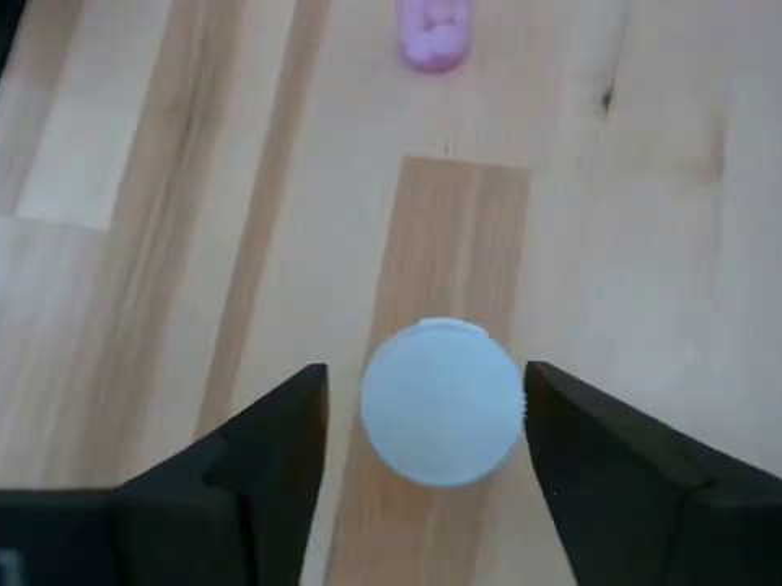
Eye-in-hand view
(1) To place the white cap seen at 442,388 at the small pink bottle seen at 424,25, would a person move it down or up in the picture?
Solution: up
(2) Okay, so there's the small pink bottle seen at 424,25. Is the white cap seen at 442,388 closer to the camera than that, or farther?
Solution: closer
(3) Is the white cap seen at 442,388 too wide to grasp if the fingers open to 4 centimeters?
Solution: no
